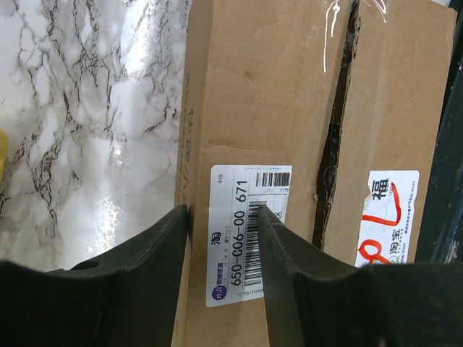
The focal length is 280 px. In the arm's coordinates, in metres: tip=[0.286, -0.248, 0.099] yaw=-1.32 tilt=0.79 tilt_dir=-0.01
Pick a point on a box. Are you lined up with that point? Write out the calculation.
Box: pixel (262, 64)
Going straight down, the gripper lands at: (221, 212)
Gap right in the picture ≈ 0.018 m
Gap up in the picture ≈ 0.073 m
Picture right, in the arm's axes = (cos(yaw), sin(yaw)) = (cos(-1.32), sin(-1.32)) = (0.248, -0.969)
Picture up, in the arm's axes = (-sin(yaw), cos(yaw)) = (0.969, 0.248)
Move = gap right × picture right + gap up × picture up = 0.018 × (0.248, -0.969) + 0.073 × (0.969, 0.248) = (0.075, 0.001) m
New position = tip + move = (0.286, -0.248) + (0.075, 0.001) = (0.361, -0.247) m
Length of the move = √(0.075² + 0.001²) = 0.075 m
Lined up (within 0.02 m)? 0.075 ≥ 0.02, so no
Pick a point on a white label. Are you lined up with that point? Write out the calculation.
White label: pixel (241, 188)
Going straight down, the gripper lands at: (221, 212)
Gap right in the picture ≈ 0.008 m
Gap up in the picture ≈ 0.015 m
Picture right, in the arm's axes = (cos(yaw), sin(yaw)) = (cos(-1.32), sin(-1.32)) = (0.248, -0.969)
Picture up, in the arm's axes = (-sin(yaw), cos(yaw)) = (0.969, 0.248)
Move = gap right × picture right + gap up × picture up = 0.008 × (0.248, -0.969) + 0.015 × (0.969, 0.248) = (0.017, -0.004) m
New position = tip + move = (0.286, -0.248) + (0.017, -0.004) = (0.303, -0.252) m
Length of the move = √(0.017² + (-0.004)²) = 0.017 m
Lined up (within 0.02 m)? 0.017 < 0.02, so yes
